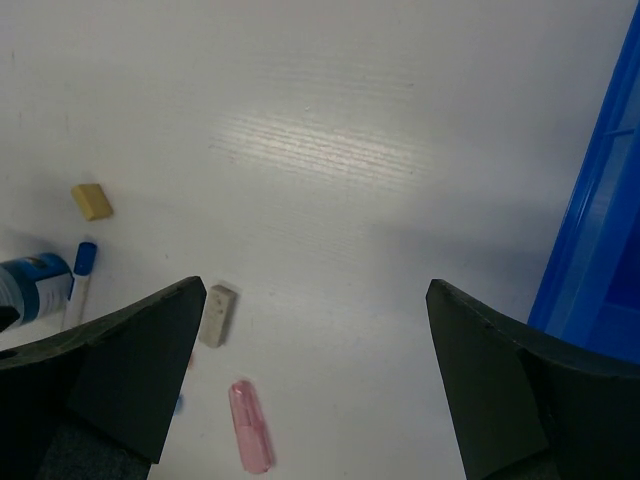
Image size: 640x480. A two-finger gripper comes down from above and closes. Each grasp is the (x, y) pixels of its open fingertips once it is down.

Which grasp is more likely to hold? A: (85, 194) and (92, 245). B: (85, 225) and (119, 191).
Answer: B

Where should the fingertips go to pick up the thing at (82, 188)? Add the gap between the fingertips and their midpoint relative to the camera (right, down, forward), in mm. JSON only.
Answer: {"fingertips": [[93, 174], [102, 226]], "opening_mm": 49, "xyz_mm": [-216, -34, 364]}

